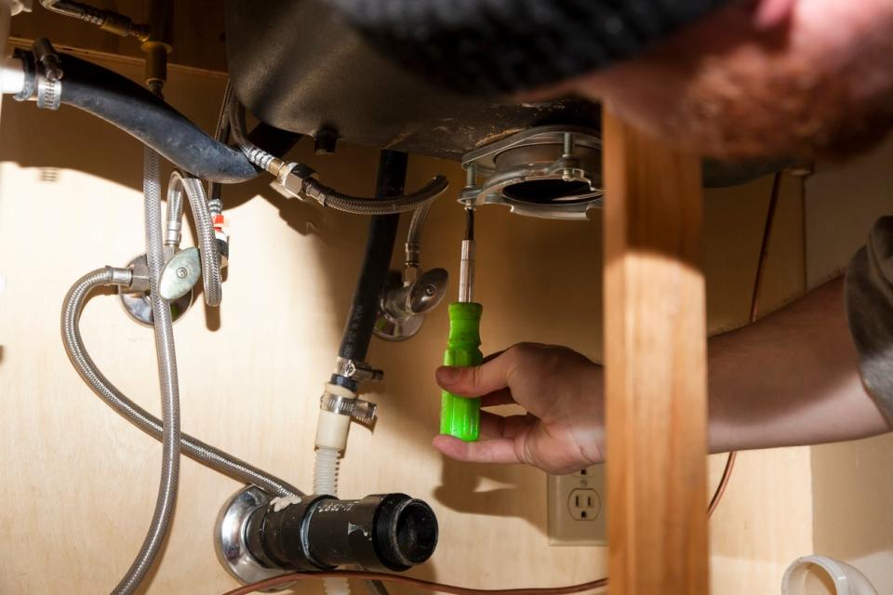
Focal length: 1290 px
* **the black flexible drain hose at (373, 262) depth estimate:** 1111 mm.
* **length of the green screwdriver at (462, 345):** 191 mm.
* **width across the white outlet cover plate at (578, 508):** 72 mm.
